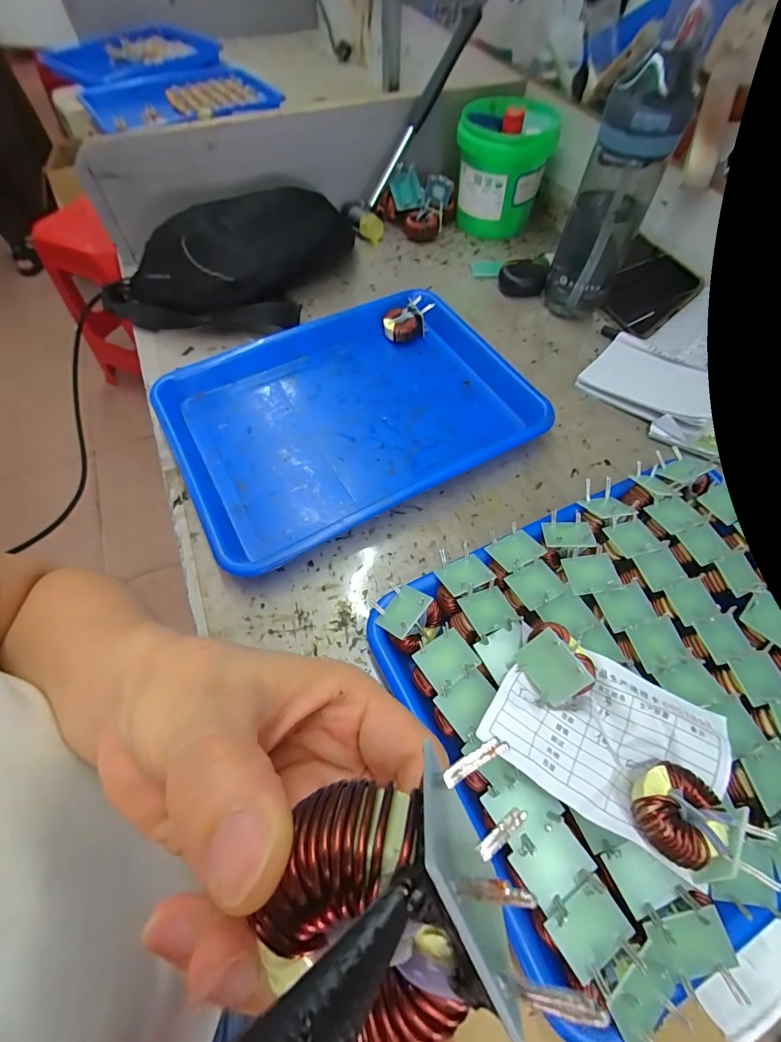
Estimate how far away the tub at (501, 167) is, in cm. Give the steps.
Endpoints: (507, 96), (507, 240)
Physical size ≈ 19.4 cm
Apparent size = 240 − 96 = 144 px
Focal length ≈ 410 px
Depth = focal length × physical size ÷ apparent size = 410 × 19.4 ÷ 144 = 55.2 cm
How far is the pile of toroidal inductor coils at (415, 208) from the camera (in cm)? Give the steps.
Endpoints: (446, 176), (411, 241)
Physical size ≈ 10.4 cm
Apparent size = √((446 − 411)² + (241 − 176)²) = 74 px
Depth = focal length × physical size ÷ apparent size = 410 × 10.4 ÷ 74 = 57.6 cm
